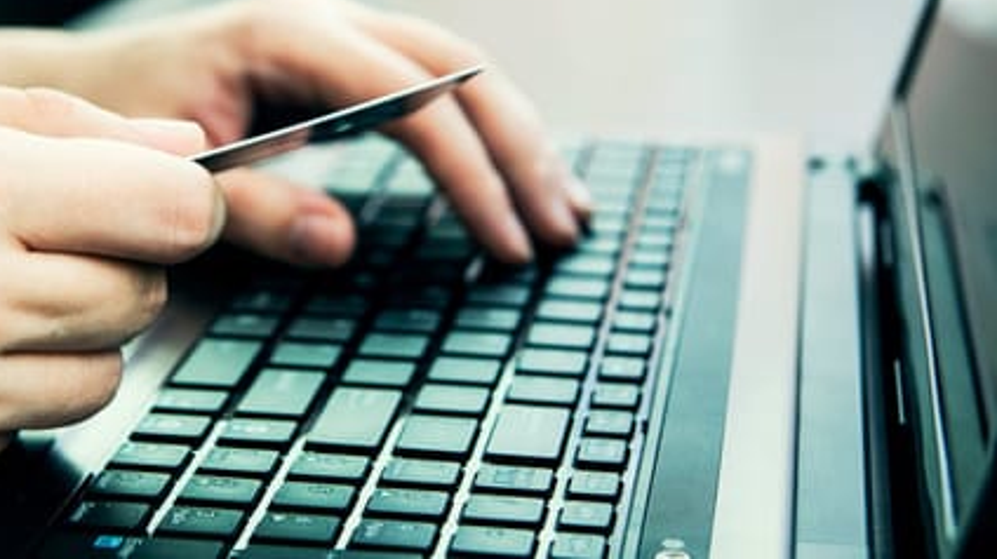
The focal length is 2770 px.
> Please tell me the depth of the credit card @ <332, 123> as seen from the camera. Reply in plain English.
It's about 0.581m away.
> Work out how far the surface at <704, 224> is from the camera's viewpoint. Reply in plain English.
Estimated at 0.732m.
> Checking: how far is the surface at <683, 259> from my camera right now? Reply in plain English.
Around 0.703m.
